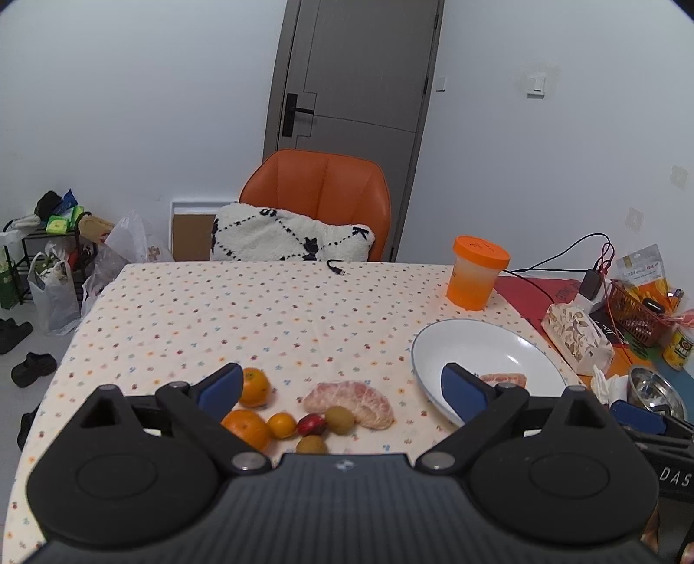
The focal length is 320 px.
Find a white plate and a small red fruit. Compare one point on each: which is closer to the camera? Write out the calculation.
White plate: pixel (482, 347), depth ~ 40.6 cm
Small red fruit: pixel (312, 424), depth ~ 26.2 cm
Compare the depths: 26.2 < 40.6
Answer: small red fruit
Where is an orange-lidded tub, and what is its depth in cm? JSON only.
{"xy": [480, 259], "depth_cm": 47.9}
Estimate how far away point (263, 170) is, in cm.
95.2
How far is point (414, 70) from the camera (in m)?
1.50
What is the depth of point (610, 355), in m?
0.39
